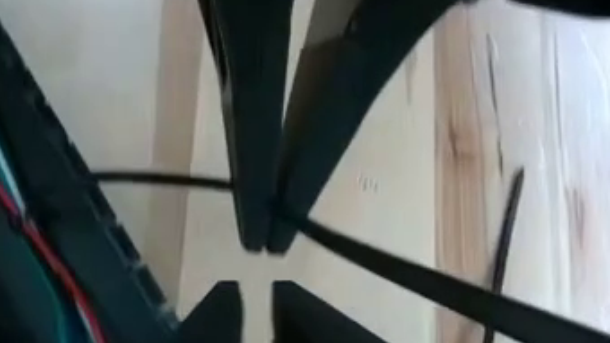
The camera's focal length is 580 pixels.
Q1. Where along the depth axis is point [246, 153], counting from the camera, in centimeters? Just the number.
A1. 12.1

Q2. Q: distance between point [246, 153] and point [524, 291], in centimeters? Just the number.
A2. 14.4

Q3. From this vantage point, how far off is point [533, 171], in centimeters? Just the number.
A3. 23.8

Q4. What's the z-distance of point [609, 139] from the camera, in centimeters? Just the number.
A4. 25.1

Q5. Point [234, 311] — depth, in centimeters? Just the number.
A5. 8.7

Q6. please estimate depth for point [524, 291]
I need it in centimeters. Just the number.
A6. 22.2

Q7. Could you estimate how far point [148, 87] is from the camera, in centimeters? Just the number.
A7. 21.2

